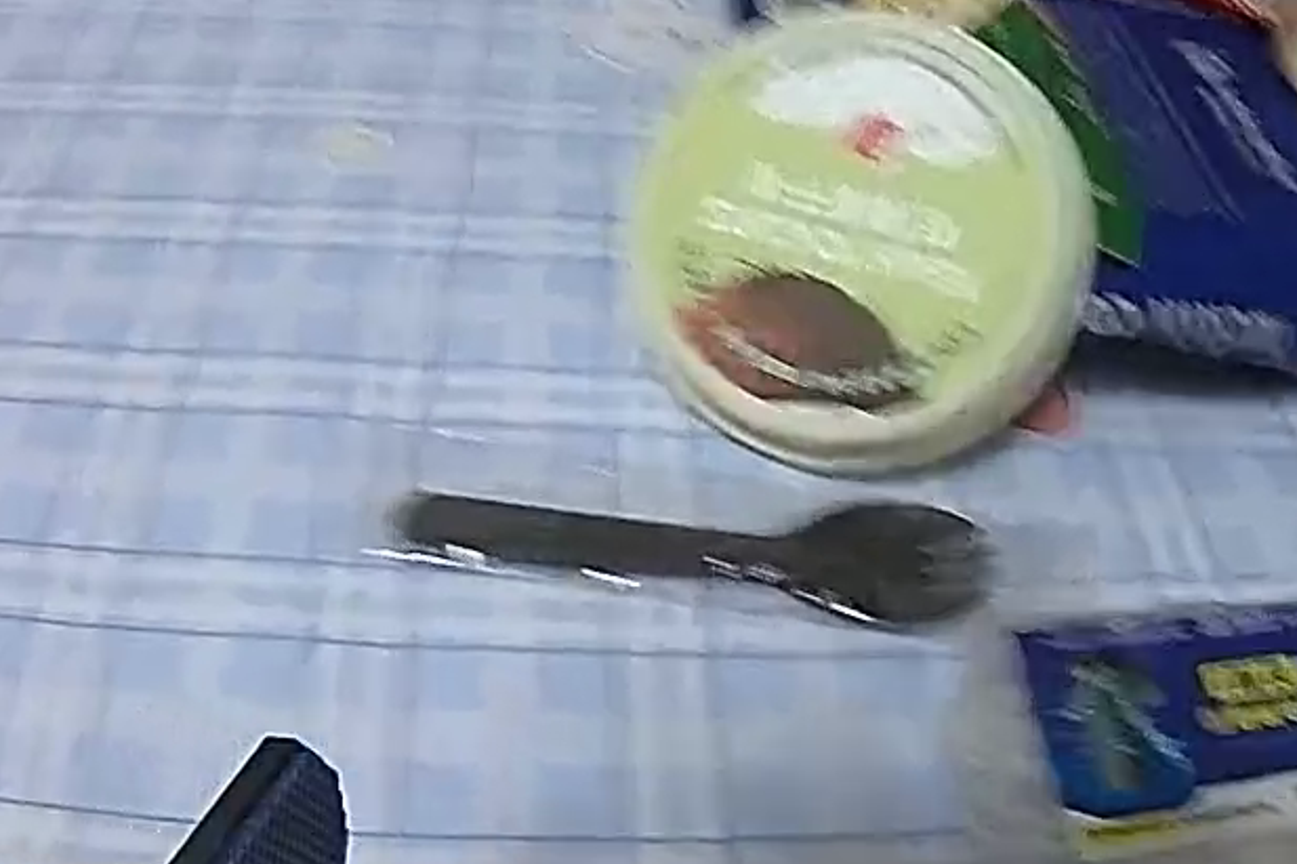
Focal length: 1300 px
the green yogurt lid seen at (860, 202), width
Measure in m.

about 0.084 m

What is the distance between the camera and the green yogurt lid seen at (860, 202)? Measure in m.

about 0.231 m

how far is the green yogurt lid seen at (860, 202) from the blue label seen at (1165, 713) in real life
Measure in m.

about 0.104 m

